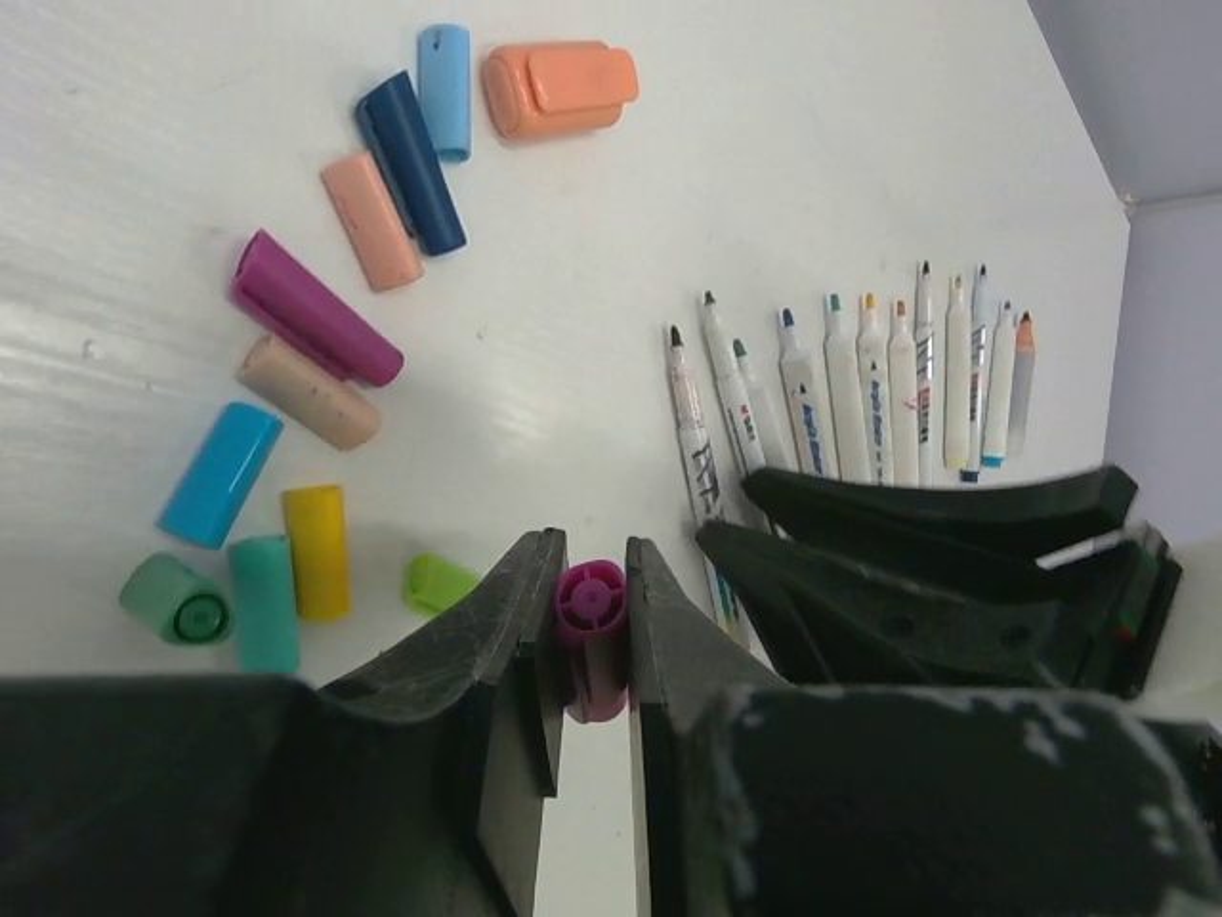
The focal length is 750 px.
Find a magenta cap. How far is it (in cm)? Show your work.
Location: (277, 291)
Opposite edges: (241, 258), (383, 385)
Apparent size = √((383 - 241)² + (385 - 258)²) = 191 px
Actual size ≈ 4.0 cm
Depth = focal length · actual size / apparent size = 750 · 4.0 / 191 = 15.7 cm
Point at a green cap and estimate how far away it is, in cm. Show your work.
Location: (440, 583)
Opposite edges: (424, 612), (449, 562)
Apparent size = √((449 - 424)² + (612 - 562)²) = 56 px
Actual size ≈ 1.4 cm
Depth = focal length · actual size / apparent size = 750 · 1.4 / 56 = 18.8 cm
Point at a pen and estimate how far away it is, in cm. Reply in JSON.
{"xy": [684, 396], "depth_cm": 26.5}
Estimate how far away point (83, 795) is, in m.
0.032
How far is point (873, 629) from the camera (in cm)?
21.2
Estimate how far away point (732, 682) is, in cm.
7.6
